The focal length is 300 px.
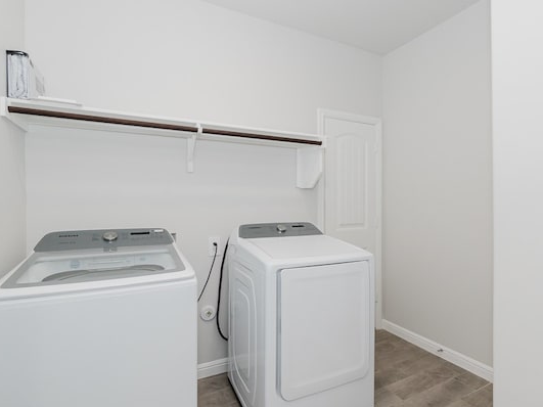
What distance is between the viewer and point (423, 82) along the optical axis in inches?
101

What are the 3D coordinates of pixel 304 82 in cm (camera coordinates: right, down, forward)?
(28, -103, 254)

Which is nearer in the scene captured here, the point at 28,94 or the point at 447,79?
the point at 28,94

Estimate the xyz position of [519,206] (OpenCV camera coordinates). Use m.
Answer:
(1.02, 0.01, 1.22)

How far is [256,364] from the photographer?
160 cm

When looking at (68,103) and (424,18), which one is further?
(424,18)

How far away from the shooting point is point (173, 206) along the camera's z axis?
2.06 m

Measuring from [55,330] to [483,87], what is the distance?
2799mm

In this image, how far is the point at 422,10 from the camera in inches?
88.5

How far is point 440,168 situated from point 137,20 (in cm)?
248

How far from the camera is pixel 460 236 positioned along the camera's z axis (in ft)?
7.53

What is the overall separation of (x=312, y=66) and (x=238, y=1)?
2.56ft

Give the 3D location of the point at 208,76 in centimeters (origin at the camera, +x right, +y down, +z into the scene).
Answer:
(-46, -92, 216)

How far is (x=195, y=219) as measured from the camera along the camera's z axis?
213 cm

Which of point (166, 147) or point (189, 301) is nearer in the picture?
point (189, 301)

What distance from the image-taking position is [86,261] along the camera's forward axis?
60.0 inches

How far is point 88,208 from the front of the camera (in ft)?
6.03

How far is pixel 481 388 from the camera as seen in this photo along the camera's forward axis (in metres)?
2.02

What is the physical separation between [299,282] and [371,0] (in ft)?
6.70

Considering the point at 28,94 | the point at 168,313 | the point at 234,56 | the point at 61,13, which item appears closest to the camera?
the point at 168,313

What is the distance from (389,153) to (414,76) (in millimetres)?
709

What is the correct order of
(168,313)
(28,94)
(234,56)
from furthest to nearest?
(234,56), (28,94), (168,313)

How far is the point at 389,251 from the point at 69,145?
8.99 feet
